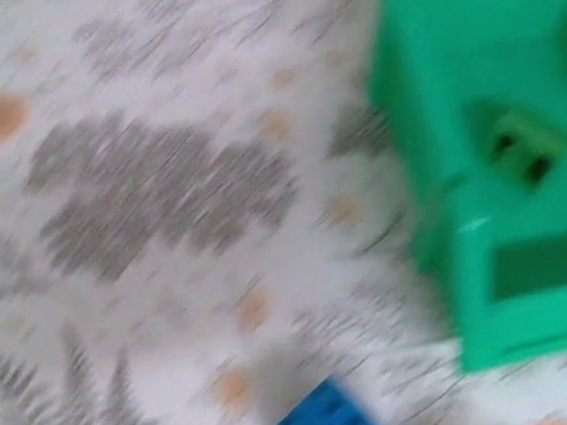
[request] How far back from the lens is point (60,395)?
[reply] approximately 25.4cm
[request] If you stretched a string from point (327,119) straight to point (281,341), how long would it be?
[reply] approximately 11.5cm
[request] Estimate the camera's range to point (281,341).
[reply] approximately 26.1cm
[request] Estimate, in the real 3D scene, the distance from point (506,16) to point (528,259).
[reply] approximately 12.5cm
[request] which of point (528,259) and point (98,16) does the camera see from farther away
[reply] point (98,16)
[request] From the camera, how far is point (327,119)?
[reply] approximately 31.0cm
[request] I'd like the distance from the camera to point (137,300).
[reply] approximately 27.1cm
